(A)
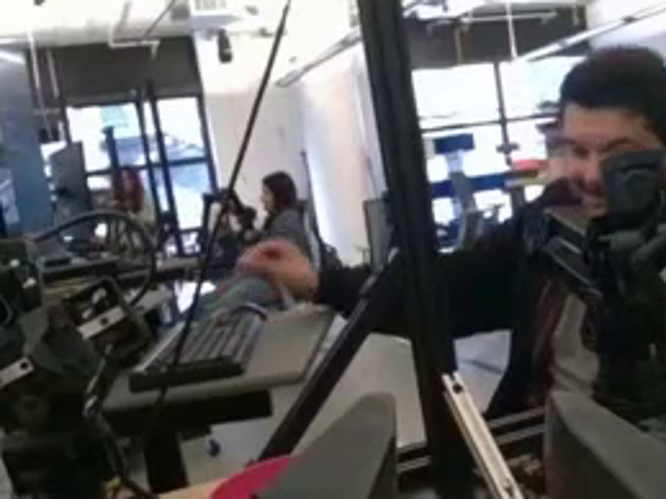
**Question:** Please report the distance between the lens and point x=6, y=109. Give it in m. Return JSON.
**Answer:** {"result_m": 1.66}

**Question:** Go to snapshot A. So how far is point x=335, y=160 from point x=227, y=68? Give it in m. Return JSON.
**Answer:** {"result_m": 1.01}

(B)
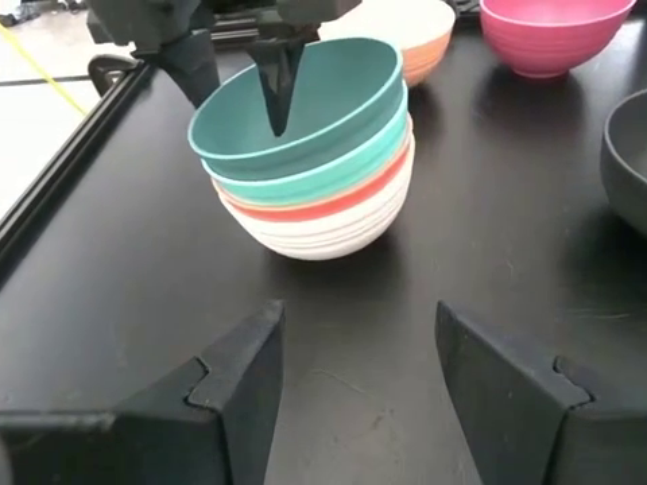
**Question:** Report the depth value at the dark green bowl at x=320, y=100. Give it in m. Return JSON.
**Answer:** {"result_m": 0.35}

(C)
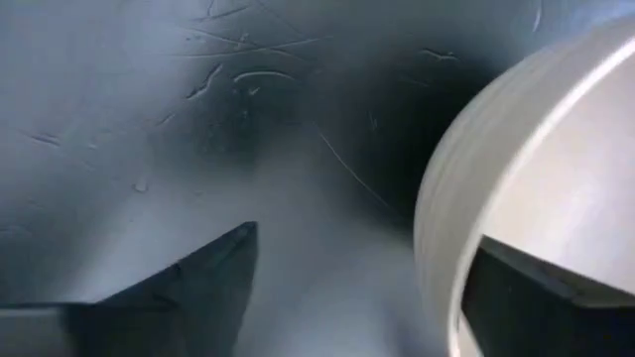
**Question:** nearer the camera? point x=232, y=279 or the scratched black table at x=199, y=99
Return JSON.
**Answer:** {"result": "point x=232, y=279"}

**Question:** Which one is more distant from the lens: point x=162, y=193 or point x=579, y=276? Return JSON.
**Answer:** {"result": "point x=162, y=193"}

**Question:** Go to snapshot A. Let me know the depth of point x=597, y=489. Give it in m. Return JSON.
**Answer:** {"result_m": 0.08}

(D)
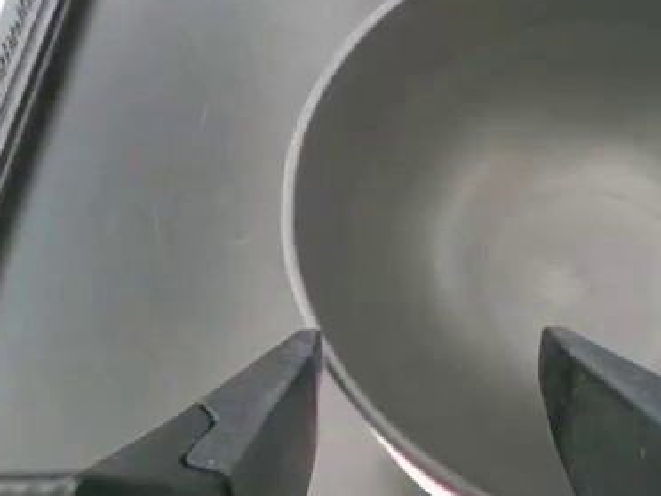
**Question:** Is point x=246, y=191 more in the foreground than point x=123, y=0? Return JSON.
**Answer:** {"result": true}

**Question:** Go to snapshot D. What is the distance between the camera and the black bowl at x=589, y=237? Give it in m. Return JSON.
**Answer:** {"result_m": 0.18}

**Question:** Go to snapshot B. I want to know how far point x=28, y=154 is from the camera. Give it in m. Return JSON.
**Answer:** {"result_m": 2.19}

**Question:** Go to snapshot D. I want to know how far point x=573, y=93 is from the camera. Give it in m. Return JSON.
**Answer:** {"result_m": 0.18}

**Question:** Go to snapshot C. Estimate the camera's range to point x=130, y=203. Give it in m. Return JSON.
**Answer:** {"result_m": 0.13}

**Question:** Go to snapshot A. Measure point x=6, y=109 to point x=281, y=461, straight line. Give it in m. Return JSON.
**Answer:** {"result_m": 1.19}

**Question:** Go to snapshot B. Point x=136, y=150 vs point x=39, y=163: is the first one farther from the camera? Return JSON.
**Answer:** {"result": false}

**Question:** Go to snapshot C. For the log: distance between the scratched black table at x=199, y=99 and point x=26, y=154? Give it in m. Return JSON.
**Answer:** {"result_m": 0.07}

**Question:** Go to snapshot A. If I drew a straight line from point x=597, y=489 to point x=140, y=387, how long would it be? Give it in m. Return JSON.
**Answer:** {"result_m": 1.13}

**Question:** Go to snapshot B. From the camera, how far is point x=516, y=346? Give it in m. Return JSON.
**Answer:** {"result_m": 0.08}

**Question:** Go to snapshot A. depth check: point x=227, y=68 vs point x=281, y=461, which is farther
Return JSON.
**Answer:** {"result": "point x=227, y=68"}

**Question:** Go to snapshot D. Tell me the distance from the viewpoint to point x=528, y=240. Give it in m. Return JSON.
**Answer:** {"result_m": 0.19}

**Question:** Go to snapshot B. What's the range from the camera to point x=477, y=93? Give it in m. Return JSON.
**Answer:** {"result_m": 0.49}

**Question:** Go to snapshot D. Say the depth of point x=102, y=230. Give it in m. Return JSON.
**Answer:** {"result_m": 0.39}

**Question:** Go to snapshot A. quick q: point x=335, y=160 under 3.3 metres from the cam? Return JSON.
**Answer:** {"result": false}

